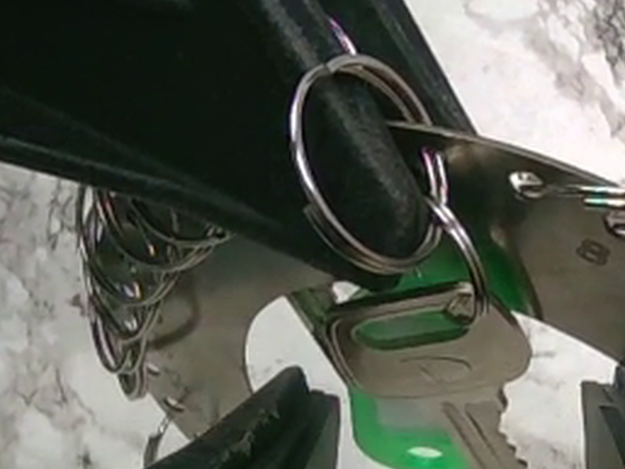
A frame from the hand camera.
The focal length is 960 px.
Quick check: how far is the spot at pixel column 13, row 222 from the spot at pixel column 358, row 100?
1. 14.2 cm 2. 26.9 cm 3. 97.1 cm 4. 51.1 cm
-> 2
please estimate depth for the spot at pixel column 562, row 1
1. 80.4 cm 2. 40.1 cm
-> 2
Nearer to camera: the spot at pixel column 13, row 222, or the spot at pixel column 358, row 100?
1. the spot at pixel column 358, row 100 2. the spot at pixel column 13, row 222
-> 1
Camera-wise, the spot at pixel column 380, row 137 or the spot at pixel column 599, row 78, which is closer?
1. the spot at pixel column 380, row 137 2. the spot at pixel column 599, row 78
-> 1
